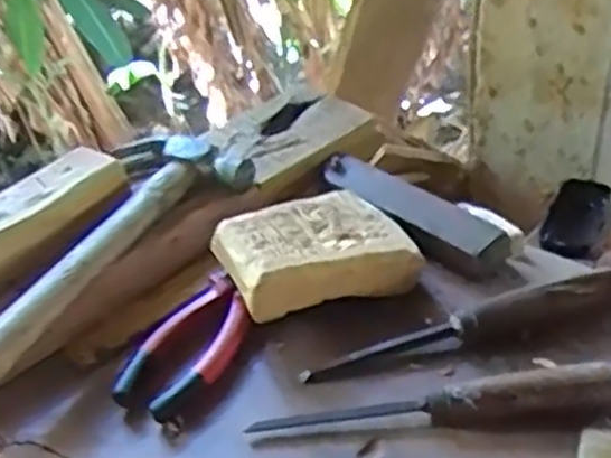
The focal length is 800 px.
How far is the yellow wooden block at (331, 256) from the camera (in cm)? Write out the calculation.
Endpoints: (224, 271), (406, 233)
Real size ~ 14.2 cm
Size in the image = sqrt((406 - 224)**2 + (271 - 233)**2) = 186 px
Depth = focal length * real size / size in the image = 800 * 14.2 / 186 = 61.1 cm
